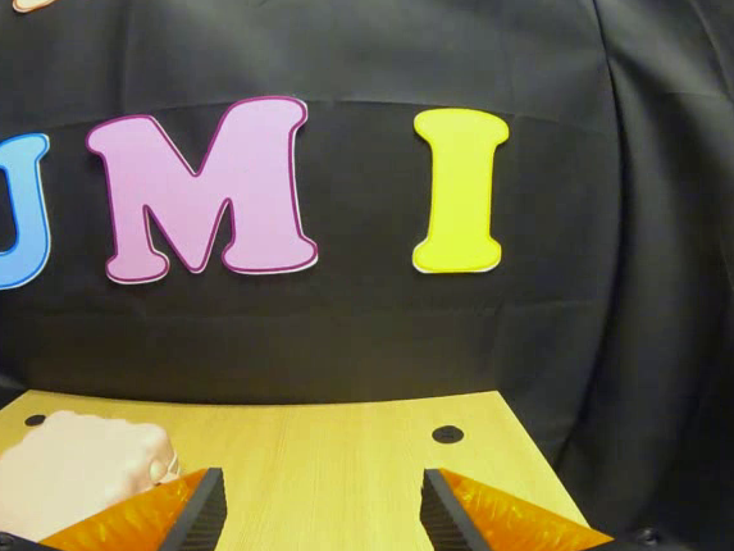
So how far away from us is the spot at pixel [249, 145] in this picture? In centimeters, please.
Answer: 55.1 centimeters.
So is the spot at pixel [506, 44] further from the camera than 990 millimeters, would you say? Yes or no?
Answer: No.
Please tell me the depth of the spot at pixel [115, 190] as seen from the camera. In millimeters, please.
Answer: 530 millimeters.
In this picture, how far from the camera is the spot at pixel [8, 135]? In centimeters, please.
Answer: 44.4 centimeters.
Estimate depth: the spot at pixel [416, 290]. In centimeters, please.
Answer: 67.6 centimeters.
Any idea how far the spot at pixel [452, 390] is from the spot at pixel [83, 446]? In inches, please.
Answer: 25.9 inches.
